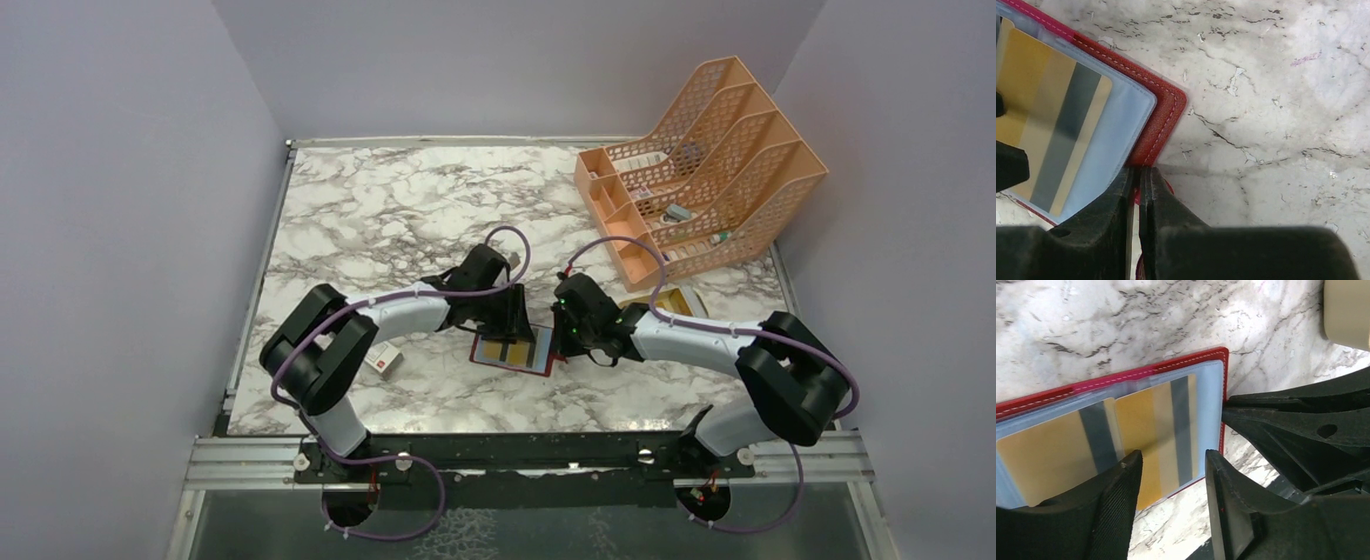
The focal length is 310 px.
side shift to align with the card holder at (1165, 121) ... Right: 1.2 cm.
